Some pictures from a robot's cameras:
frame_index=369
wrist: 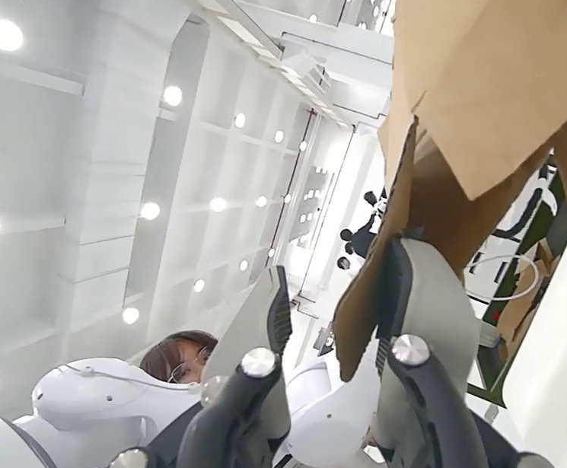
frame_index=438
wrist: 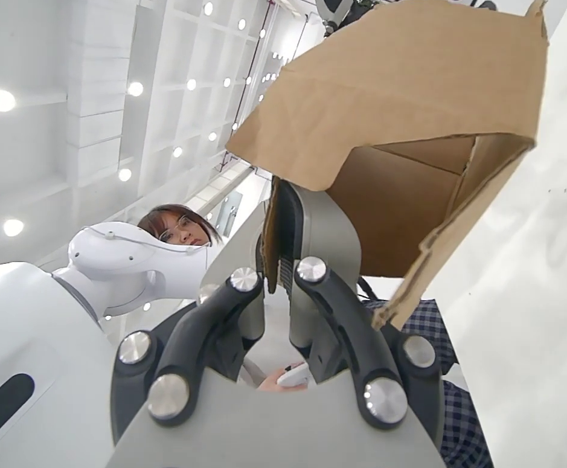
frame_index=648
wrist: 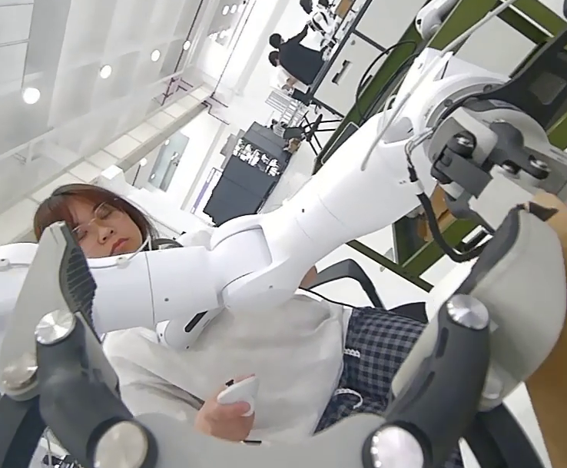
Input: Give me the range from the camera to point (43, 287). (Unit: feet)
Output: 0.3
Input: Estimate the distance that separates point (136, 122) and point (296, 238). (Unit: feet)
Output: 20.8
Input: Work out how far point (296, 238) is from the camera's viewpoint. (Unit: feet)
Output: 1.4
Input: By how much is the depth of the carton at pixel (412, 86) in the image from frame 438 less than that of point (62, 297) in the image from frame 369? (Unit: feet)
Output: 13.7
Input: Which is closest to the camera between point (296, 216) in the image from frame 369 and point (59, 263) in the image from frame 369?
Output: point (59, 263) in the image from frame 369
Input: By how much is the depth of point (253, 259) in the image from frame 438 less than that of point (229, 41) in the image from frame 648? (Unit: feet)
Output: 18.5
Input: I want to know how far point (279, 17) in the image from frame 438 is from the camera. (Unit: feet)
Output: 17.9
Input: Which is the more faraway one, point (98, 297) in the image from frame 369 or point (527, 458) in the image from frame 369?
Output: point (98, 297) in the image from frame 369
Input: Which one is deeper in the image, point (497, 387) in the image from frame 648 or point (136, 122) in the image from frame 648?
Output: point (136, 122) in the image from frame 648
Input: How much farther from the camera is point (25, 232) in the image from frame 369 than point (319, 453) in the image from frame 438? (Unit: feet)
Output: 12.4
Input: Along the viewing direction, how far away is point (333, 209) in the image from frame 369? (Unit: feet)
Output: 21.5
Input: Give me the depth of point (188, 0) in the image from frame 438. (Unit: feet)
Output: 13.2
